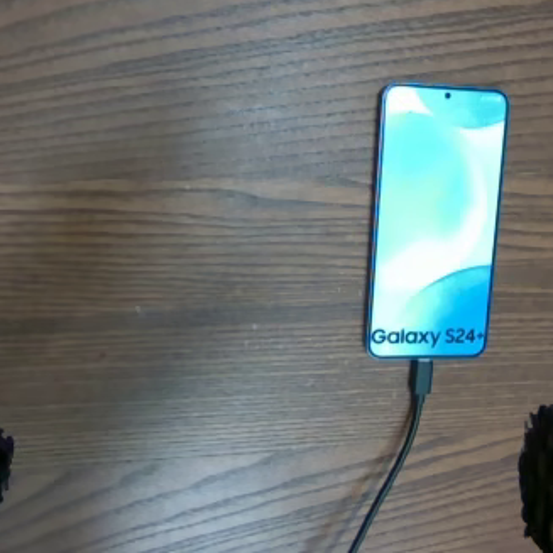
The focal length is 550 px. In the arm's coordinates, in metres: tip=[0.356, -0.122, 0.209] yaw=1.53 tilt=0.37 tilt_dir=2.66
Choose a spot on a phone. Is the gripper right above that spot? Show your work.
Phone: pixel (442, 120)
Spot straight below the gripper: (206, 262)
Gap right in the image ≈ 0.130 m
Gap up in the image ≈ 0.080 m
Image right, in the arm's axes = (cos(yaw), sin(yaw)) = (cos(1.53), sin(1.53)) = (0.041, 0.999)
Image up, in the arm's axes = (-sin(yaw), cos(yaw)) = (-0.999, 0.041)
Move = gap right * image right + gap up * image up = 0.130 * (0.041, 0.999) + 0.080 * (-0.999, 0.041) = (-0.075, 0.133) m
New position = tip + move = (0.356, -0.122) + (-0.075, 0.133) = (0.281, 0.011) m
Distance to move = sqrt((-0.075)^2 + 0.133^2) = 0.153 m
Lined up (within 0.02 m)? 0.153 >= 0.02, so no
